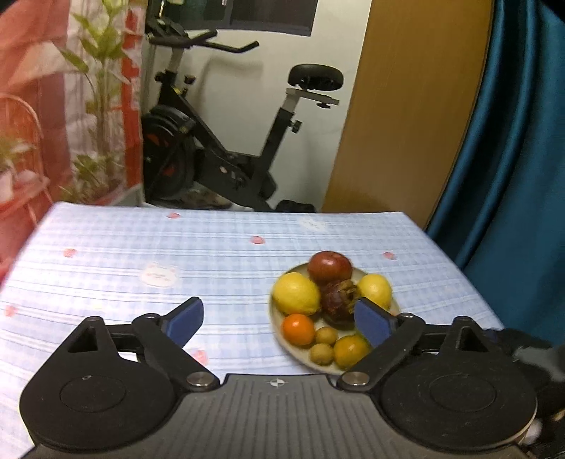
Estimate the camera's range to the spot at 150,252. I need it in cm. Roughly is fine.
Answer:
39 cm
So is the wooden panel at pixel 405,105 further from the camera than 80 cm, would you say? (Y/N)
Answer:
N
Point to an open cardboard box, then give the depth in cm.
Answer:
There isn't an open cardboard box in this view.
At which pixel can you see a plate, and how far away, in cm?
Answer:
277,324, 32 cm
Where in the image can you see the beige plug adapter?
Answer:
No beige plug adapter in view, so I can't say.
